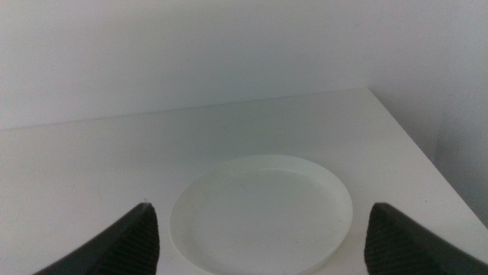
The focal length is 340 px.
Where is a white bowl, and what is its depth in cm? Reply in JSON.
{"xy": [261, 212], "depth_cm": 36.6}
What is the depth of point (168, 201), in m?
0.41
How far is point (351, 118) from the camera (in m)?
0.54
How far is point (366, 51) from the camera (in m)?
0.60
